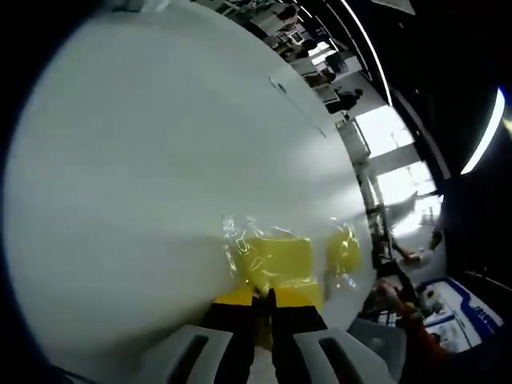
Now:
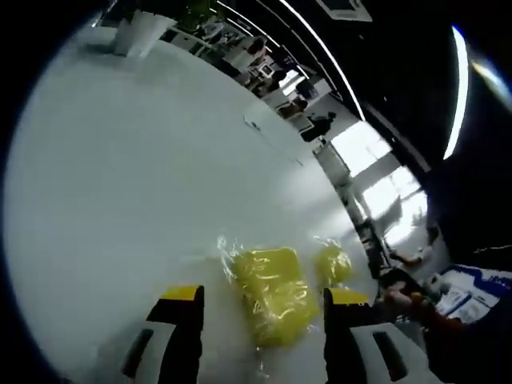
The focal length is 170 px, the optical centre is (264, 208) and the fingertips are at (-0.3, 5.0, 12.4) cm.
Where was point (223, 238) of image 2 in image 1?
[232, 222]
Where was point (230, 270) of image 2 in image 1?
[233, 262]
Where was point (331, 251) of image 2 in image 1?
[344, 236]
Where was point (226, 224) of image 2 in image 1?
[239, 198]
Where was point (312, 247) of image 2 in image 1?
[325, 228]
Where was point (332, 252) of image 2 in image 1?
[345, 238]
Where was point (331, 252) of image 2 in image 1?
[344, 237]
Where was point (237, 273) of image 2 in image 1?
[241, 266]
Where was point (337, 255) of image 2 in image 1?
[348, 242]
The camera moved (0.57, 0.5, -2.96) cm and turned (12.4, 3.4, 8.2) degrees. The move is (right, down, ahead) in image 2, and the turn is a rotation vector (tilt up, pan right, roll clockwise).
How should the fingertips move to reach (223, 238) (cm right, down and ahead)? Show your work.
Match in image 1: (232, 222)
Lens distortion: too large to triangulate
Depth: about 15.4 cm
Right of the camera: about -3.8 cm
Down from the camera: about 2.9 cm
From the fingertips = (right, down, depth) - fingertips = (-3.8, 2.9, 15.4) - (-0.3, 5.0, 12.4) = (-3.5, -2.1, 3.0) cm
Would the fingertips close on that exact spot? no
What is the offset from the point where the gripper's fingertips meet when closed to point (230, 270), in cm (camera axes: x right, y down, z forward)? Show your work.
Match in image 1: (233, 262)
Lens distortion: too large to triangulate
Depth: about 13.8 cm
Right of the camera: about -3.0 cm
Down from the camera: about 5.4 cm
From the fingertips = (right, down, depth) - fingertips = (-3.0, 5.4, 13.8) - (-0.3, 5.0, 12.4) = (-2.7, 0.4, 1.4) cm
Would the fingertips close on that exact spot? maybe
